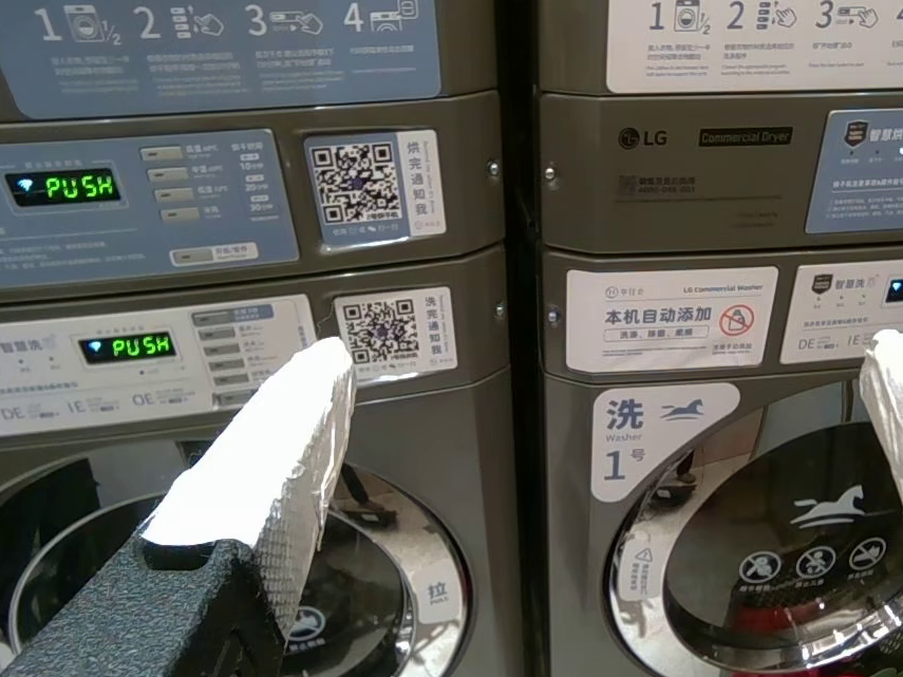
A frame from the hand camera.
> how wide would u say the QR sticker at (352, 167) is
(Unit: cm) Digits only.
6.4
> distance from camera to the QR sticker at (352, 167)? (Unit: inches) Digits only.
21.0
